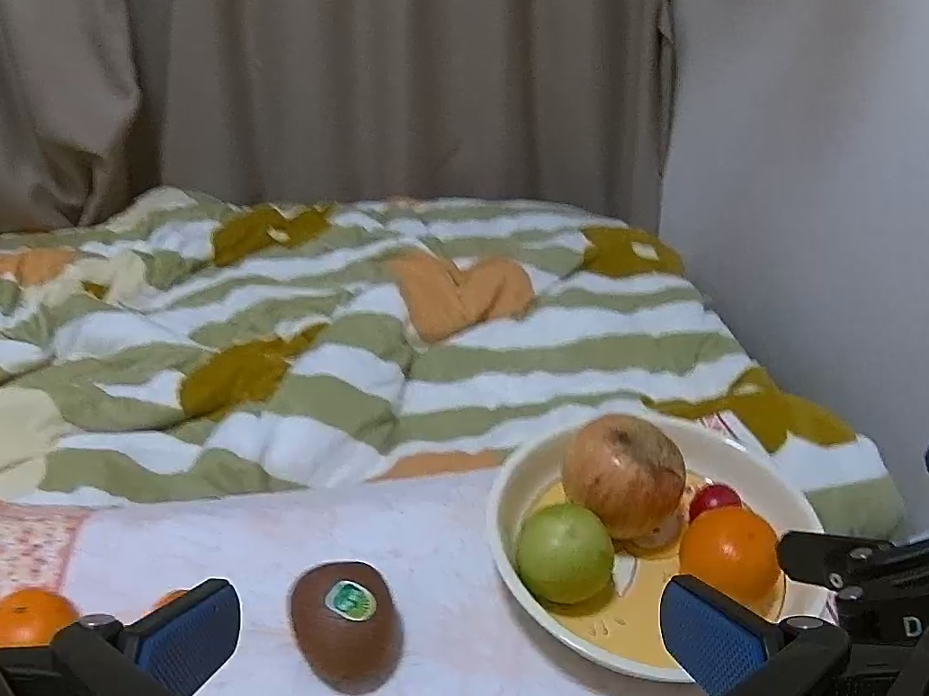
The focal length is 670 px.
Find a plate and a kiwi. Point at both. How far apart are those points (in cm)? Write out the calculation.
Plate: at (617, 628), depth ≈ 33.6 cm
Kiwi: at (342, 607), depth ≈ 30.4 cm
Difference in the image plane ≈ 14.0 cm
Depth difference = 33.6 − 30.4 = 3.2 cm
Straight-line distance = √(difference in the image plane² + depth difference²) = √(14.0² + 3.2²) = 14.4 cm
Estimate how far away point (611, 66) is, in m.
1.28
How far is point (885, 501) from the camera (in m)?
0.56
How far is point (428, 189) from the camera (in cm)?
143.7
